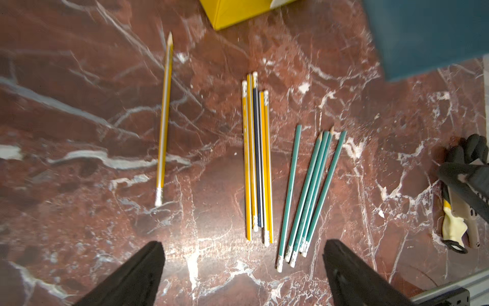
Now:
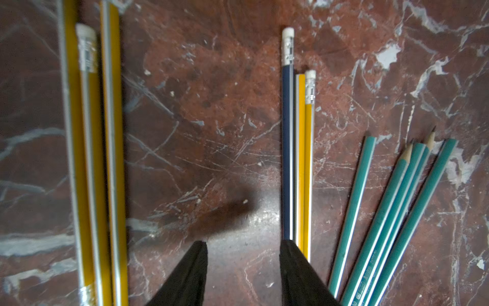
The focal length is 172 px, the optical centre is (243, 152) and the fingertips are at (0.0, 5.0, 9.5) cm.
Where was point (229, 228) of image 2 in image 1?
[226, 167]
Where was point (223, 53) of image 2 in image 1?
[225, 80]
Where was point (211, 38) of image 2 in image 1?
[220, 74]
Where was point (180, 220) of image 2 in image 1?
[201, 160]
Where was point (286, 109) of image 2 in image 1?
[255, 107]
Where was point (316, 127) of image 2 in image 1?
[271, 118]
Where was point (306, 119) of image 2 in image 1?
[265, 113]
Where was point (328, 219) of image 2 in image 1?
[281, 170]
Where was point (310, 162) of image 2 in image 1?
[268, 135]
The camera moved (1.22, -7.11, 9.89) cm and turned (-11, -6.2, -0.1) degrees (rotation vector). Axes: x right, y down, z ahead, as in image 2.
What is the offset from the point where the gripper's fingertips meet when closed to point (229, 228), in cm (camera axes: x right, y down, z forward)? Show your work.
In image 1: (226, 167)
Lens distortion: small
With the camera's turn undone = (226, 167) rotated by (11, 6.2, 0.1) degrees = (245, 134)
Shift in y = 134 − 228 = -94 px
Pixels from centre = 134 − 152 = -18 px
Depth = (focal length × move down − pixels from centre × move ahead) ÷ shift = (172 × (-7.11) − (-18) × 9.89) ÷ (-94) = (-1222.92 − (-178.02)) ÷ (-94) = -1044.9 ÷ (-94) = 11.1 cm
Right of the camera ≈ -0.9 cm
Down from the camera ≈ 4.6 cm
From the fingertips = (right, down, depth) − fingertips = (-0.9, 4.6, 11.1) − (0.0, 5.0, 9.5) = (-0.9, -0.4, 1.6) cm
Is that point where the fingertips would close? no
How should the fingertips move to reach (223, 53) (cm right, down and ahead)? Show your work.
In image 1: (225, 80)
Lens distortion: small
With the camera's turn undone = (225, 80) rotated by (11, 6.2, 0.1) degrees = (243, 38)
Shift in x = 243 − 223 = 20 px
Pixels from centre = 243 − 243 = 0 px
Depth = (focal length × move right − pixels from centre × move ahead) ÷ shift = (172 × 1.22 − 0 × 9.89) ÷ 20 = (209.84 − 0) ÷ 20 = 209.84 ÷ 20 = 10.5 cm
Right of the camera ≈ -1.2 cm
Down from the camera ≈ -5.7 cm
From the fingertips = (right, down, depth) − fingertips = (-1.2, -5.7, 10.5) − (0.0, 5.0, 9.5) = (-1.2, -10.7, 1.0) cm
Is that point where the fingertips would close? no
